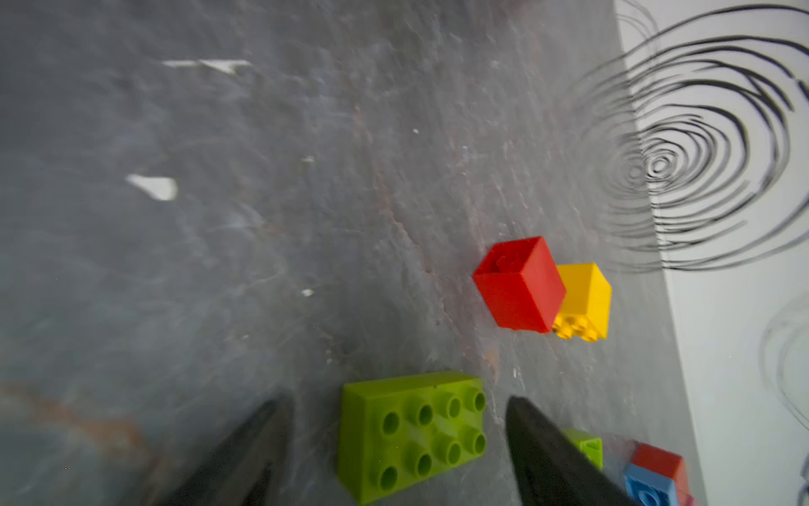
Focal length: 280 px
* **forward reach from the fingertips to the yellow brick at pixel column 584, row 303 (meters):** 0.09
* **side offset from the jaws to the yellow brick at pixel column 584, row 303 (meters; count left as positive):** -0.12
* **the red brick at pixel column 519, row 285 forward offset from the fingertips along the approach axis (meters):** 0.06
* **planar end effector move to the red brick at pixel column 519, row 285 (meters; use signs: + is left and down):** -0.06, -0.01
* **tool-frame move to the lime oblong brick at pixel column 411, row 434 (meters; use signs: + is left and down and forward):** -0.01, +0.02, +0.01
